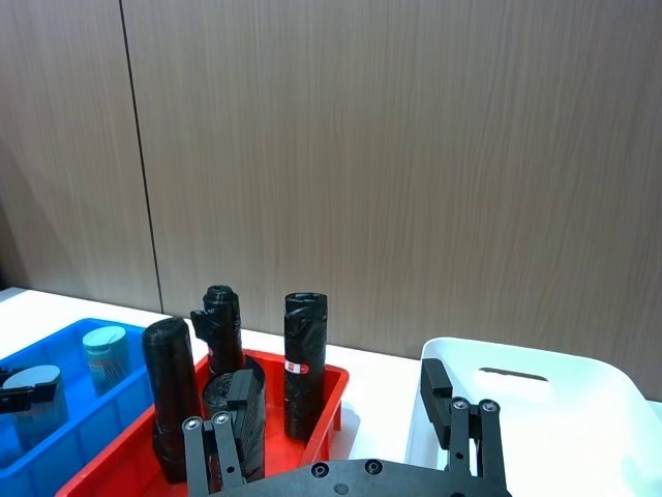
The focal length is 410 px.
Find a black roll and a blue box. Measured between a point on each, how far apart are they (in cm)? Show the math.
Black roll: at (304, 308), depth ~ 42.0 cm
Blue box: at (37, 471), depth ~ 35.0 cm
Difference across the image ~ 26.3 cm
Depth difference = 42.0 - 35.0 = 7.0 cm
Total distance = sqrt(difference across the image**2 + depth difference**2) = sqrt(26.3**2 + 7.0**2) = 27.2 cm
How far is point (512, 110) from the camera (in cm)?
47.5
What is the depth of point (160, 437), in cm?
38.4
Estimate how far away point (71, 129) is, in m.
0.685
